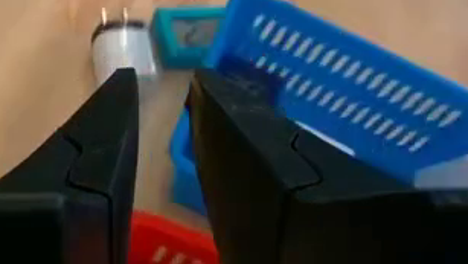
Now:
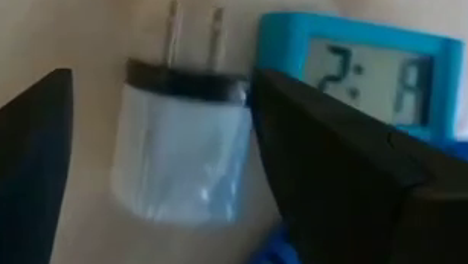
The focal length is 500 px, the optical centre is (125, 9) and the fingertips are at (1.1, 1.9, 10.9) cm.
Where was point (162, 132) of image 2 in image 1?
[106, 45]
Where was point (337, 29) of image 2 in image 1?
[183, 14]
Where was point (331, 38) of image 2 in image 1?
[182, 18]
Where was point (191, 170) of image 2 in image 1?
[123, 56]
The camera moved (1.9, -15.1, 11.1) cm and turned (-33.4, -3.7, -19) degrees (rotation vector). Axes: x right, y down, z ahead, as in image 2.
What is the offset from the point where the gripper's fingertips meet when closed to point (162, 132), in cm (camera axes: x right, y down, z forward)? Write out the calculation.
In image 1: (106, 45)
Lens distortion: small
With the camera's turn undone = (106, 45) rotated by (33.4, 3.7, 19) degrees = (180, -269)
Shift in y = -269 − 132 = -401 px
Pixels from centre = -269 − 9 = -278 px
Depth = (focal length × move down − pixels from centre × move ahead) / shift = (500 × (-15.1) − (-278) × 11.1) / (-401) = (-7550 − (-3085.8)) / (-401) = -4464.2 / (-401) = 11.1 cm
Right of the camera = (x − centre x) × depth / focal length = (162 − 125) × 11.1 / 500 = 0.8 cm
Down from the camera = (y − centre y) × depth / focal length = (132 − 9) × 11.1 / 500 = 2.7 cm
From the fingertips = (right, down, depth) − fingertips = (0.8, 2.7, 11.1) − (1.1, 1.9, 10.9) = (-0.3, 0.8, 0.2) cm
Is that point where the fingertips would close? yes
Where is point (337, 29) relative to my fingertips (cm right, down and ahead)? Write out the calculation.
In image 1: (183, 14)
Lens distortion: small
With the camera's turn undone = (183, 14) rotated by (33.4, 3.7, 19) degrees = (279, -278)
Shift in y = -278 − 29 = -307 px
Pixels from centre = -278 − 9 = -287 px
Depth = (focal length × move down − pixels from centre × move ahead) / shift = (500 × (-15.1) − (-287) × 11.1) / (-307) = (-7550 − (-3185.7)) / (-307) = -4364.3 / (-307) = 14.2 cm
Right of the camera = (x − centre x) × depth / focal length = (337 − 125) × 14.2 / 500 = 6.0 cm
Down from the camera = (y − centre y) × depth / focal length = (29 − 9) × 14.2 / 500 = 0.6 cm
From the fingertips = (right, down, depth) − fingertips = (6.0, 0.6, 14.2) − (1.1, 1.9, 10.9) = (4.9, -1.3, 3.3) cm
Is that point where the fingertips would close? no
